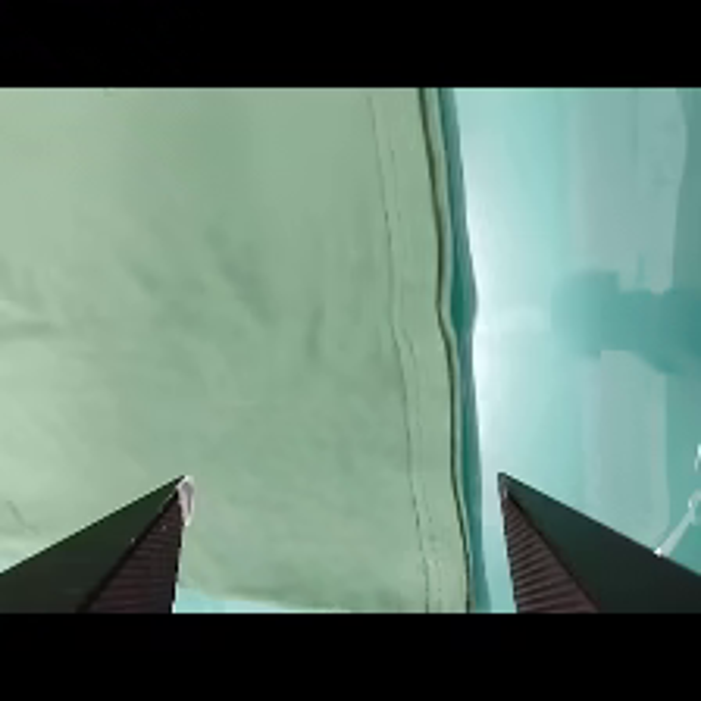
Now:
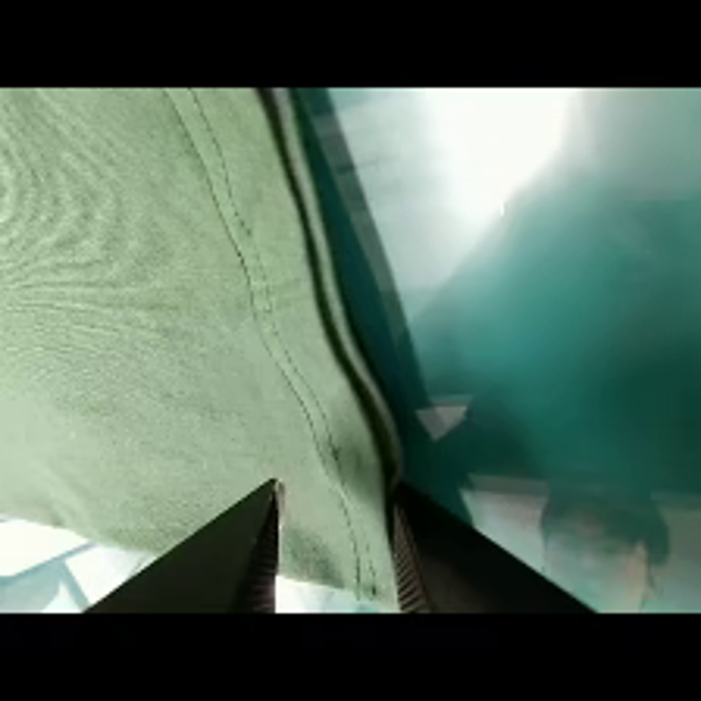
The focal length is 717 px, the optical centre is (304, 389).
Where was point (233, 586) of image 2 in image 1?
on the gripper
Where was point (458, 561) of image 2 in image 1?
on the gripper
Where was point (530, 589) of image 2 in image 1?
on the gripper
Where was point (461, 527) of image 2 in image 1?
on the gripper
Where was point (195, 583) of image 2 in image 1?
on the gripper
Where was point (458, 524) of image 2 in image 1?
on the gripper
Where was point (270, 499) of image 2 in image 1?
on the gripper
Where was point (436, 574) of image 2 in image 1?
on the gripper
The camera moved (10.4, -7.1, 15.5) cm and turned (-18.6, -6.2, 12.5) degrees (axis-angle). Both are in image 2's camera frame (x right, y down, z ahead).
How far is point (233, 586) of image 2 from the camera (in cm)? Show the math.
In image 1: it moves with the camera, so can't triangulate
Depth by eye ≈ 11.3 cm
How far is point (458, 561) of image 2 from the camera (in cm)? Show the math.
In image 1: it moves with the camera, so can't triangulate
Depth by eye ≈ 12.3 cm
